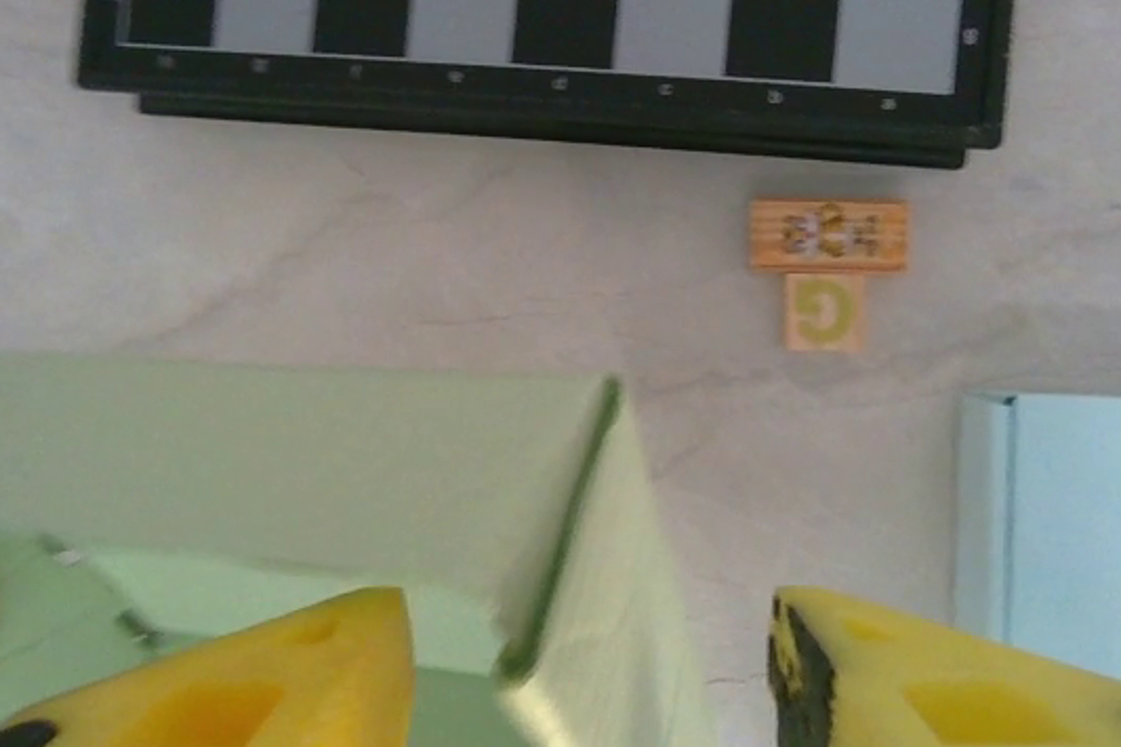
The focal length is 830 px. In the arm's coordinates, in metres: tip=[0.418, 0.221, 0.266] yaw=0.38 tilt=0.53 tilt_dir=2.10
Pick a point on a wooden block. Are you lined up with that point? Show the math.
Wooden block: pixel (802, 236)
Where the gripper would land: (588, 630)
Error right in the image ≈ 0.066 m
Error up in the image ≈ 0.080 m
Image right, in the arm's axes = (cos(yaw), sin(yaw)) = (cos(0.38), sin(0.38)) = (0.929, 0.371)
Image up, in the arm's axes = (-sin(yaw), cos(yaw)) = (-0.371, 0.929)
Move = error right × image right + error up × image up = 0.066 × (0.929, 0.371) + 0.080 × (-0.371, 0.929) = (0.032, 0.099) m
Target = tip + move = (0.418, 0.221) + (0.032, 0.099) = (0.450, 0.320) m
Length of the move = √(0.032² + 0.099²) = 0.104 m
Lined up (within 0.02 m)? 0.104 ≥ 0.02, so no
